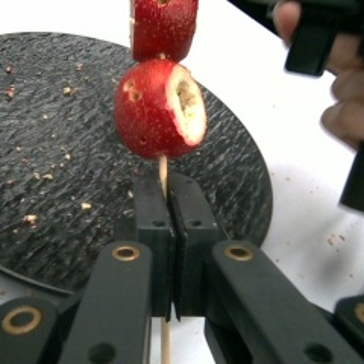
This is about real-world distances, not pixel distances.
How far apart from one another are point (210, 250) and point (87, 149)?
0.430 feet

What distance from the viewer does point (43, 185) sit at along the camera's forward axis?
0.15 m

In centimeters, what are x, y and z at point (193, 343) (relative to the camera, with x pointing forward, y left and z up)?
(14.7, -0.4, -7.1)

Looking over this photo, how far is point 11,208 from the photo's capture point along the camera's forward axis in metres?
0.14

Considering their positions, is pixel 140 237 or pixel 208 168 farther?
pixel 208 168

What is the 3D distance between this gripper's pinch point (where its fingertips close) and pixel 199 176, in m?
0.10

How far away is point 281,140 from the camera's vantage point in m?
0.30

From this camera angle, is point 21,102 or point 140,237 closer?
point 140,237

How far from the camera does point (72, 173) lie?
0.556ft

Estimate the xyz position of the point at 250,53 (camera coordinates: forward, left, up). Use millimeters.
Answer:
(420, -82, 157)

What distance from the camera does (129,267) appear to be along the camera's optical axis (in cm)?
6.6

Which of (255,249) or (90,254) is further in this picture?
(90,254)

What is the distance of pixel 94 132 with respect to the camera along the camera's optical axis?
0.653 feet

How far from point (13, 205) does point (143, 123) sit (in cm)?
8.5

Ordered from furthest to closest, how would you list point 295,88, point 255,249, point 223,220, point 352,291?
point 295,88 > point 352,291 > point 223,220 > point 255,249

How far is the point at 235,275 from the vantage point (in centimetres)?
6.7

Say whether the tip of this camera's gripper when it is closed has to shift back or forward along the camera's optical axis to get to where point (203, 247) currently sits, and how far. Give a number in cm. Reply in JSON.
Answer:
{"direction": "back", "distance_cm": 3.5}

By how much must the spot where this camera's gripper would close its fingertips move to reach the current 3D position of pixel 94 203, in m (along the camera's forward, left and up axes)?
(0.049, 0.035, -0.004)

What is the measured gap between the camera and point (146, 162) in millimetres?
201

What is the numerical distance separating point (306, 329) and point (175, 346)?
0.10 m

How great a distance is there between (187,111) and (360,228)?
8.50 inches

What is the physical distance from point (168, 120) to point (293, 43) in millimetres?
107

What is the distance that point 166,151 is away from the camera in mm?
92

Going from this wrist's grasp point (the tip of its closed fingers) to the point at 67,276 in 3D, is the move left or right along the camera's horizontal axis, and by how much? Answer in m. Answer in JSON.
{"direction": "left", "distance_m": 0.035}

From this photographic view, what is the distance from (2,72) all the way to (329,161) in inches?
10.74

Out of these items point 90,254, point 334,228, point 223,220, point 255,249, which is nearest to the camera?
point 255,249

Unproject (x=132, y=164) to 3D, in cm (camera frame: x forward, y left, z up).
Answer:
(19.5, 3.0, 1.0)
